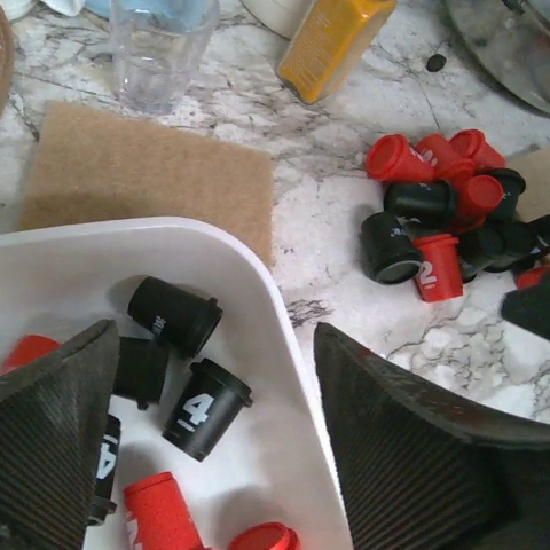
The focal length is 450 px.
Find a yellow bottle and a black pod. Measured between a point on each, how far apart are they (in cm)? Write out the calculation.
Yellow bottle: pixel (338, 29), depth ~ 29.7 cm
Black pod: pixel (213, 398), depth ~ 21.1 cm
Gap in the image plane ~ 23.7 cm
Depth gap = 29.7 - 21.1 = 8.6 cm
Total distance = sqrt(gap in the image plane**2 + depth gap**2) = sqrt(23.7**2 + 8.6**2) = 25.2 cm
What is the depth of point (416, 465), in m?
0.075
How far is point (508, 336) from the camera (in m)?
0.325
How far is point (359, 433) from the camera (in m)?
0.107
